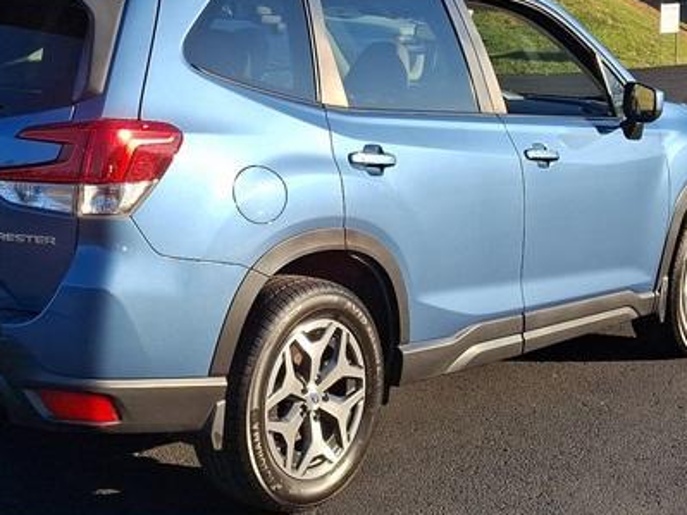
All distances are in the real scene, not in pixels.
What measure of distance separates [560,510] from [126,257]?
180 cm

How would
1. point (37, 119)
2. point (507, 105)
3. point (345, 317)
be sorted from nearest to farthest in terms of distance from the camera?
1. point (37, 119)
2. point (345, 317)
3. point (507, 105)

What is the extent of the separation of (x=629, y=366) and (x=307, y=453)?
7.56ft

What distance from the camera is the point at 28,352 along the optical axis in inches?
126

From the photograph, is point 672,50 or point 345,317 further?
point 672,50

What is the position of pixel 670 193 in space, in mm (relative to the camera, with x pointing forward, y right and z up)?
(5224, 1487, 293)

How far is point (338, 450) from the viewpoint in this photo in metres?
3.93

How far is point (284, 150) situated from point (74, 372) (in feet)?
3.16

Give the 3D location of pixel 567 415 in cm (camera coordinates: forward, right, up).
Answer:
(487, 94, -67)

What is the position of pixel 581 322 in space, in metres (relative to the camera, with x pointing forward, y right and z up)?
(4.84, 1.00, -0.27)

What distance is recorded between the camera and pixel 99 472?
417 centimetres

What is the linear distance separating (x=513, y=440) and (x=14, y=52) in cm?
249

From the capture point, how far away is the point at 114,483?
13.4 ft

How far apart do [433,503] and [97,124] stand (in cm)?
180

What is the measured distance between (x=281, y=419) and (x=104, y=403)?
26.8 inches

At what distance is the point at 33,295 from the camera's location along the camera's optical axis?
3218mm

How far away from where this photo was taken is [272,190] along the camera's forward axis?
11.5 ft

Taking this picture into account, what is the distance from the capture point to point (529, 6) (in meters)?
4.78

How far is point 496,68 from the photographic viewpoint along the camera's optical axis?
467 cm

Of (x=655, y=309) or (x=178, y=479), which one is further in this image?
(x=655, y=309)

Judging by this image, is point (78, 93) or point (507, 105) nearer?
point (78, 93)

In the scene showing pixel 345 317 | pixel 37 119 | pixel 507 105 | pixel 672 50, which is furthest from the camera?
pixel 672 50

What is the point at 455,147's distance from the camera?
164 inches
